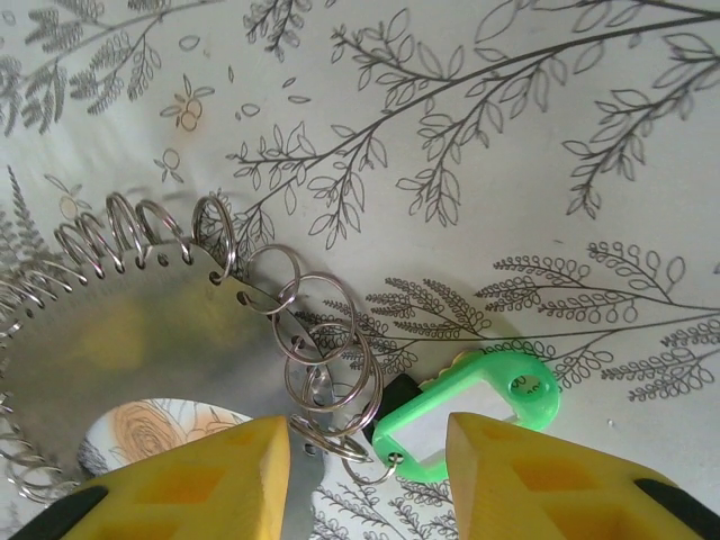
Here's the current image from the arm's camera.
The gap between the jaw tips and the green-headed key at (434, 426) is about 0.022m.
